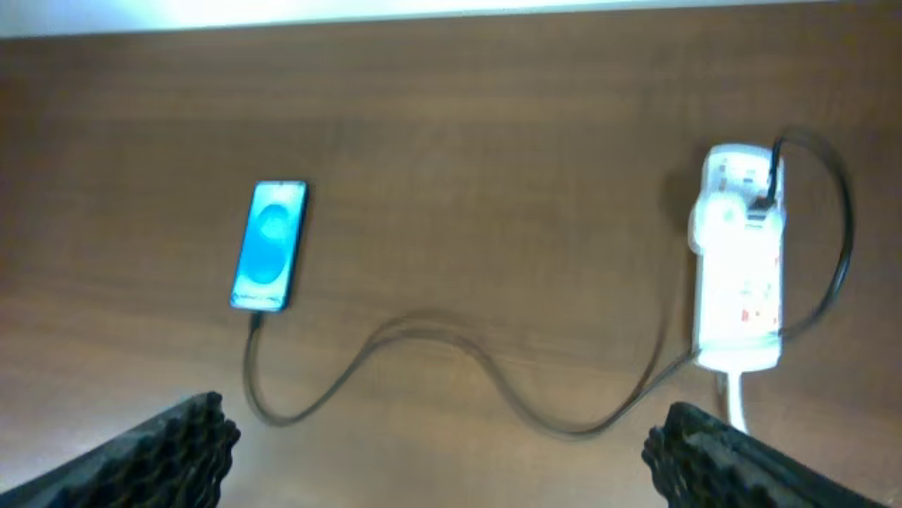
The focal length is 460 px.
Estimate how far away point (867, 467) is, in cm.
37.9
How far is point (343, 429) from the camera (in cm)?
48.6
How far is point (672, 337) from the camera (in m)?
0.437
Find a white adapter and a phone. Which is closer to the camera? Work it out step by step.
White adapter: at (734, 226), depth ≈ 39.4 cm
Phone: at (264, 273), depth ≈ 54.5 cm
Depths: 39.4 < 54.5
Closer to the camera: white adapter
